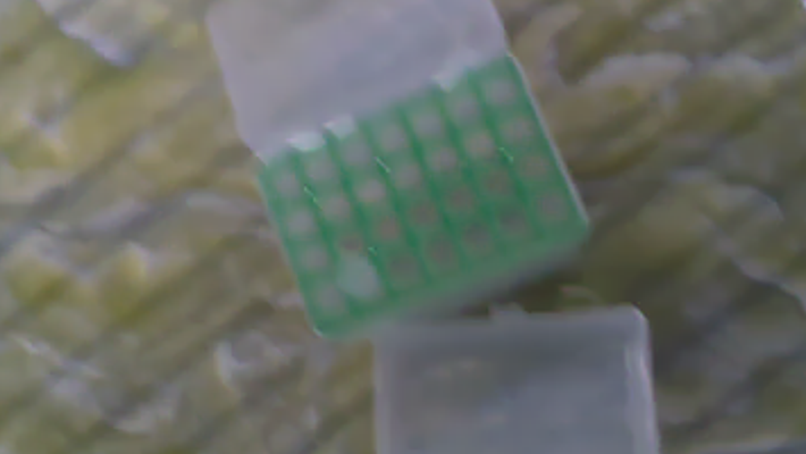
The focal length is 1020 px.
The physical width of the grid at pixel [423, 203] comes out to 12.4 centimetres.
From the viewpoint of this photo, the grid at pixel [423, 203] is 43.9 centimetres away.
